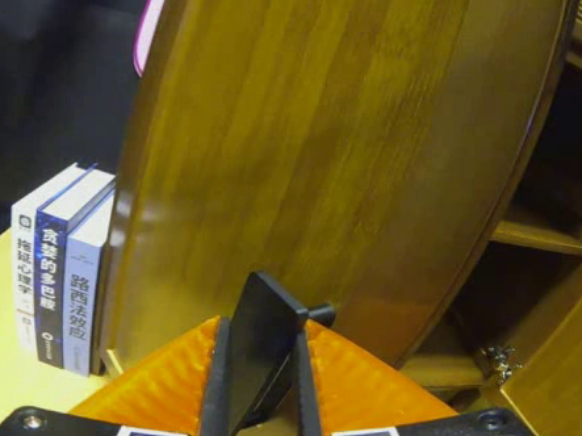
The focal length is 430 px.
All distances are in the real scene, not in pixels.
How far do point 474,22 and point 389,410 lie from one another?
0.131 meters

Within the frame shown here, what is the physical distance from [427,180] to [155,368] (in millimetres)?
109

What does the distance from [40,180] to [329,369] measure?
69.5cm

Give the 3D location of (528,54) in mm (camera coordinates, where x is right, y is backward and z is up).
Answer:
(72, -101, 50)

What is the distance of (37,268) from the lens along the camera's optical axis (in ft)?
1.260

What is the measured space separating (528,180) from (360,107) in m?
0.545

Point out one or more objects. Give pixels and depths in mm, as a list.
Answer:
- books (51,264): 381 mm

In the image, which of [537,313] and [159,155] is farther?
[537,313]

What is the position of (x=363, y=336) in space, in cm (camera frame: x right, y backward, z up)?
(2.8, -15.9, -5.4)

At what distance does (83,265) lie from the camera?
0.382 metres

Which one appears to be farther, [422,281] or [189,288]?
[189,288]

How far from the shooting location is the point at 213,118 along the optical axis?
24.3 centimetres

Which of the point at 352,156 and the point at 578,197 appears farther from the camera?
the point at 578,197

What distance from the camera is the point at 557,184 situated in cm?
51.2

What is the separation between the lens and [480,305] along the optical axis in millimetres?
661

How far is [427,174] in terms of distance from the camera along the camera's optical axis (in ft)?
0.456

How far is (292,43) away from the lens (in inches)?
7.34

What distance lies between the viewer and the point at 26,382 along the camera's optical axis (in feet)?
1.350
